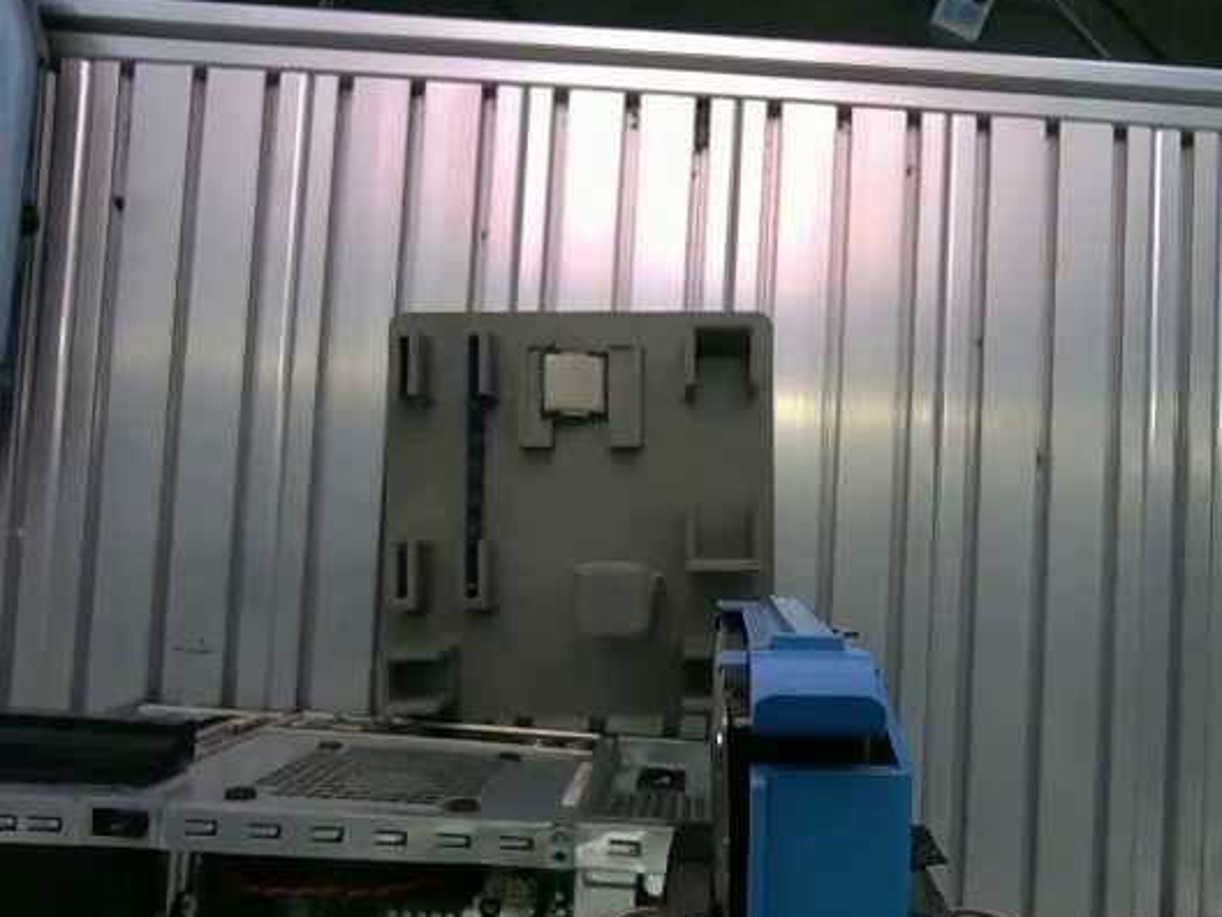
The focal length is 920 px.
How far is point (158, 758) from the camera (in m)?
0.346
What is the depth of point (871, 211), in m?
0.518
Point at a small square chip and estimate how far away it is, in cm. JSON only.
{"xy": [572, 380], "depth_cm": 48.9}
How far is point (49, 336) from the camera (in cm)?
49.4
